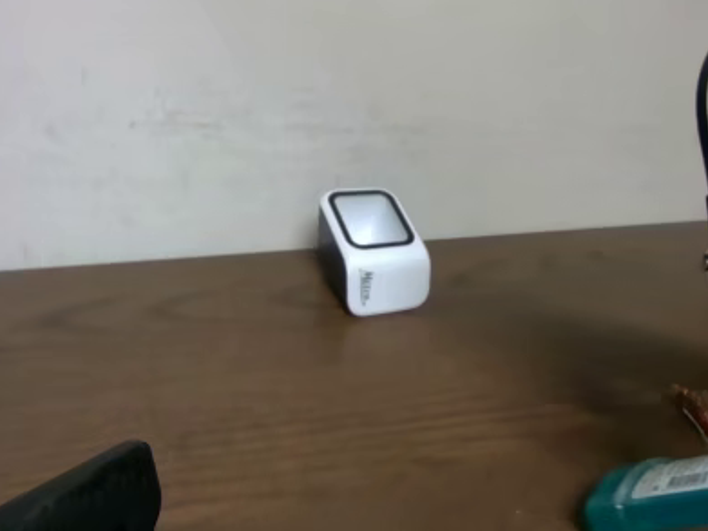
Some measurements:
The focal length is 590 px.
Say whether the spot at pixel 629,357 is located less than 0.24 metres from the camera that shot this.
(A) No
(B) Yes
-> (A)
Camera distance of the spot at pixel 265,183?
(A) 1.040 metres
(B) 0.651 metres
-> (B)
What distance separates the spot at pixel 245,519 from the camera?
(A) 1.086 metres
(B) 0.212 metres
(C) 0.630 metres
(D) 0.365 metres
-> (D)
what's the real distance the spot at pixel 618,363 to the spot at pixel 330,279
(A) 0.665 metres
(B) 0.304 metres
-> (B)
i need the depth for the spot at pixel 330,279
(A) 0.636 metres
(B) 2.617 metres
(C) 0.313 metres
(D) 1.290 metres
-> (A)
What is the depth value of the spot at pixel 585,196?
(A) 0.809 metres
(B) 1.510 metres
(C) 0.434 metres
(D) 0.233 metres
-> (A)
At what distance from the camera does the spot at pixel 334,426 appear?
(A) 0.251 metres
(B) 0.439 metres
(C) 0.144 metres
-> (B)
